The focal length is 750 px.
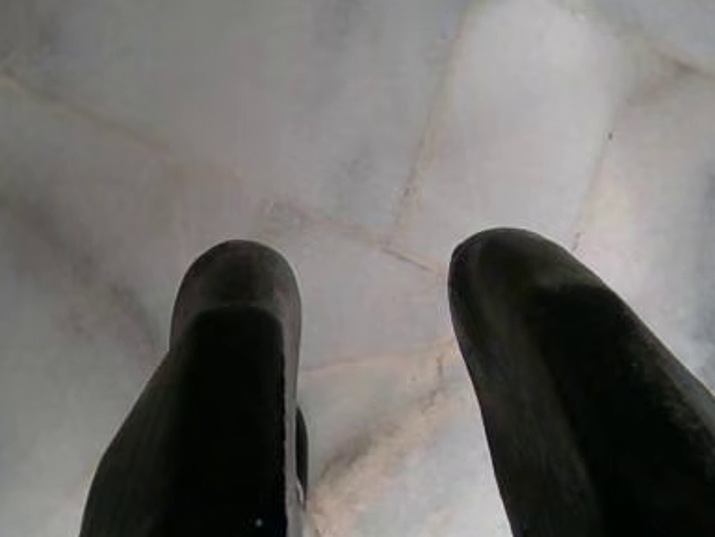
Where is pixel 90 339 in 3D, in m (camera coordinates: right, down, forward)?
(-0.228, 0.061, 0.625)

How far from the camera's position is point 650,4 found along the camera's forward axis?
26.50 inches

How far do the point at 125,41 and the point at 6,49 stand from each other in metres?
0.107

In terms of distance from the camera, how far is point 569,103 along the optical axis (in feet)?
2.174

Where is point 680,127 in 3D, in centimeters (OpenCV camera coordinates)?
(27.6, -12.2, 66.9)

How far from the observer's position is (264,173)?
64.2cm

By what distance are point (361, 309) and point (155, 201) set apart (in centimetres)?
19.9

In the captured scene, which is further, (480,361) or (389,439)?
(389,439)

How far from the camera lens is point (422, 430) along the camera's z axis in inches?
25.05

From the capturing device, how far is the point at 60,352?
2.043 ft

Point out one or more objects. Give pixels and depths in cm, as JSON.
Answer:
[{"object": "marble floor", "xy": [658, 43], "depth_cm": 67.2}]

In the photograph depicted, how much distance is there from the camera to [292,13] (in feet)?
2.135

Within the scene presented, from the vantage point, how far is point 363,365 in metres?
0.637

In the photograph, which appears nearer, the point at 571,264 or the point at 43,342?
the point at 571,264

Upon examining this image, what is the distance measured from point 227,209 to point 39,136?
0.178 metres

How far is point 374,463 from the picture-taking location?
633 millimetres

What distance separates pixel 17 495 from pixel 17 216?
0.775 ft
